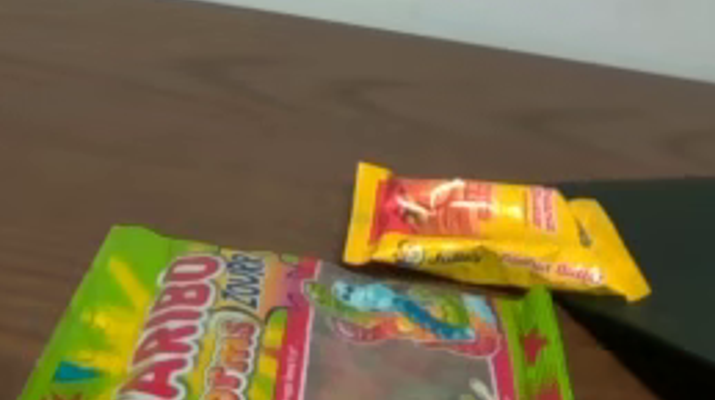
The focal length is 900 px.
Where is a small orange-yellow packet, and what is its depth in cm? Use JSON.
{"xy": [473, 233], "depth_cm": 37.6}
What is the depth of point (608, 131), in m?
0.54
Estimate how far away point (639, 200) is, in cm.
46.1
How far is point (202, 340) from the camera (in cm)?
31.6
